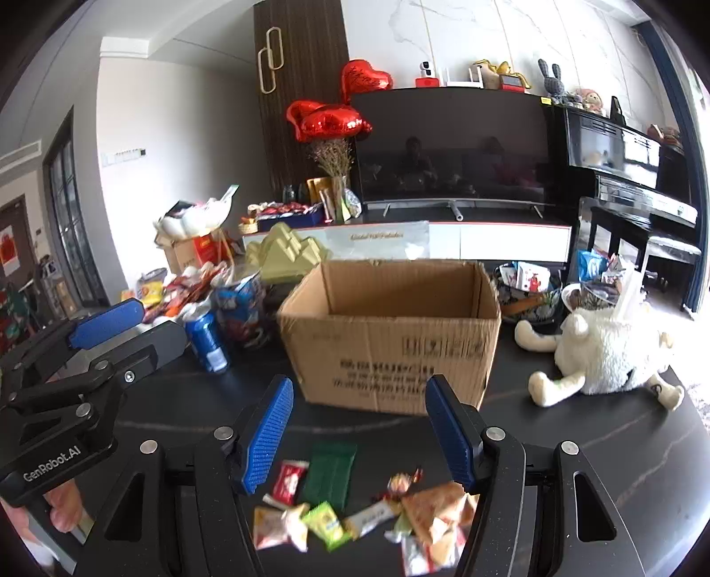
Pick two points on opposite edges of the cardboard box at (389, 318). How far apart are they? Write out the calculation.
Actual size ≈ 20.7 cm
Edge pixels: (389, 261), (389, 412)
Size in the image = 412 - 261 = 151 px
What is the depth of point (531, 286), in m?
0.437
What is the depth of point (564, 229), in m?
1.134
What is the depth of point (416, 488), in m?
0.240
